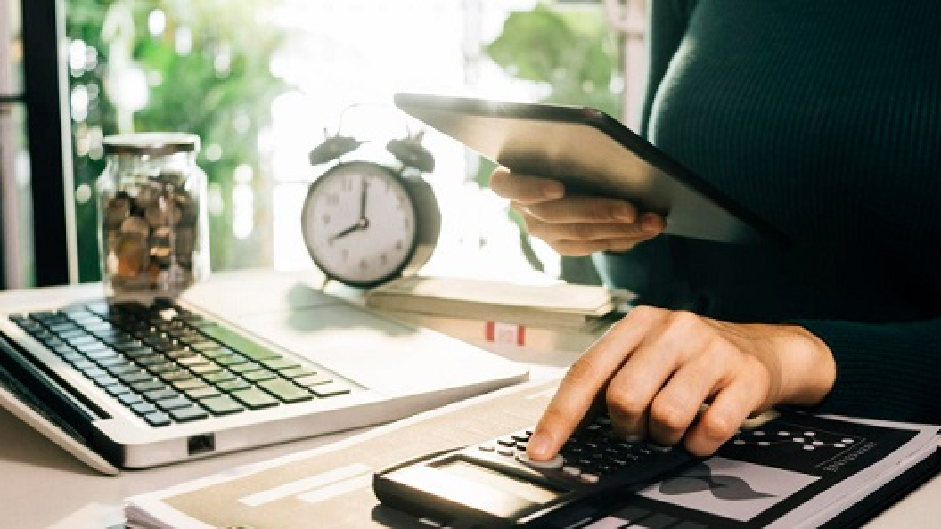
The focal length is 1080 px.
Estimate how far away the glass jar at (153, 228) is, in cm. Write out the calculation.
Edges: (144, 132), (150, 304)
True span ~ 16.0 cm
Span in the image = sqrt((150 - 144)**2 + (304 - 132)**2) = 172 px
Distance = focal length * true span / span in the image = 1080 * 16.0 / 172 = 100.5 cm
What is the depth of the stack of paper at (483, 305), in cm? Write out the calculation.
Edges: (364, 293), (623, 308)
True span ~ 24.7 cm
Span in the image = sqrt((623 - 364)**2 + (308 - 293)**2) = 259 px
Distance = focal length * true span / span in the image = 1080 * 24.7 / 259 = 103.0 cm
